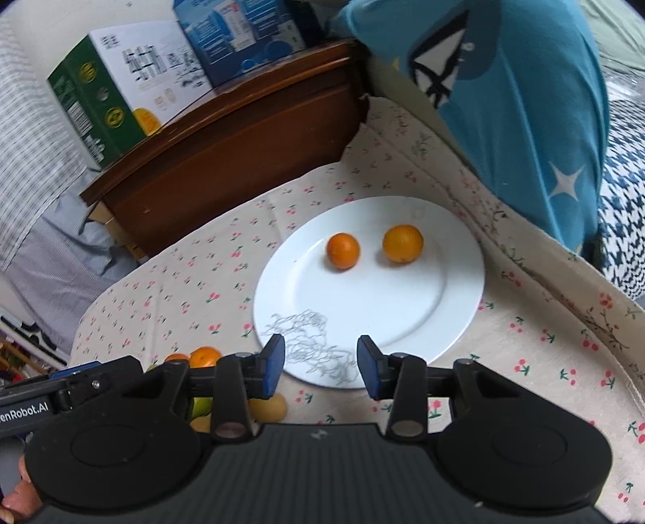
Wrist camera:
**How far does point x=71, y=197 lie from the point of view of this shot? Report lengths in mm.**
518 mm

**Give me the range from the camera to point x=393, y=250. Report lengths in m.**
0.246 m

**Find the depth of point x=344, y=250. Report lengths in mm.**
258 mm

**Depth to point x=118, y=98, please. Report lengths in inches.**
11.3 in

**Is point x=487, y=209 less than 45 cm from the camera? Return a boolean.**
True

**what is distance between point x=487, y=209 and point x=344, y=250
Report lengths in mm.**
125 mm

